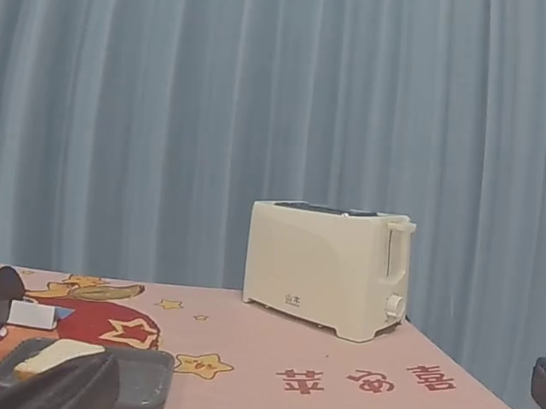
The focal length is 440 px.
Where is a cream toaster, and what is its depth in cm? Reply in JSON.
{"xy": [326, 266], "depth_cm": 57.3}
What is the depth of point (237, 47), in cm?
122.1
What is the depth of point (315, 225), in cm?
59.2
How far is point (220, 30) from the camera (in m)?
1.214
